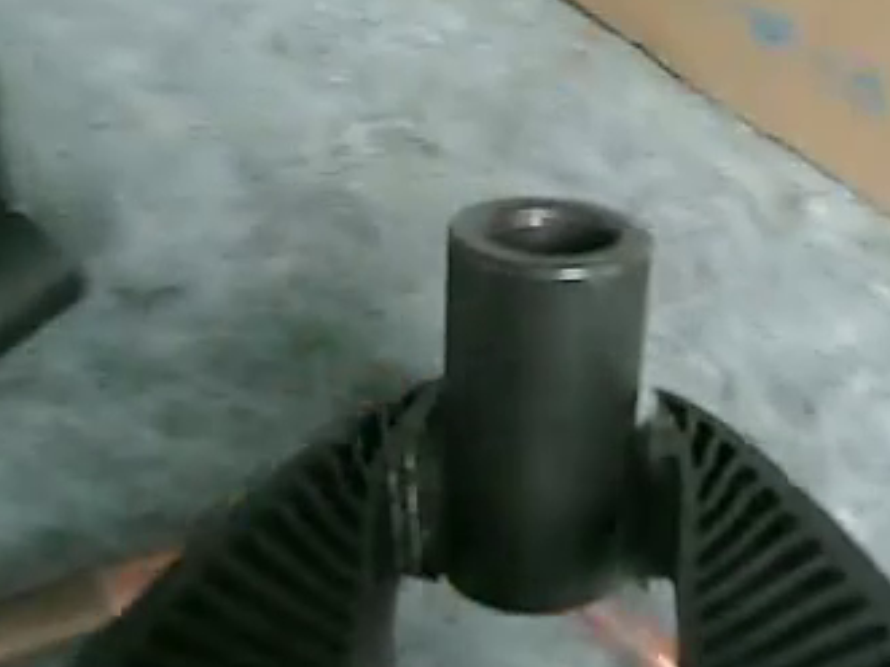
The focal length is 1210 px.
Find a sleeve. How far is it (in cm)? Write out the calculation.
Position in the image: (547, 396)
Opposite edges: (443, 398), (639, 412)
Size in the image = √((639 - 443)² + (412 - 398)²) = 196 px
Physical size ≈ 1.8 cm
Depth = focal length · physical size / size in the image = 1210 · 1.8 / 196 = 11.1 cm
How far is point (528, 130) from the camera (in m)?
0.251
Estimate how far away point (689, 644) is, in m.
0.092
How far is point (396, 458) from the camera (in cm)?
11.0
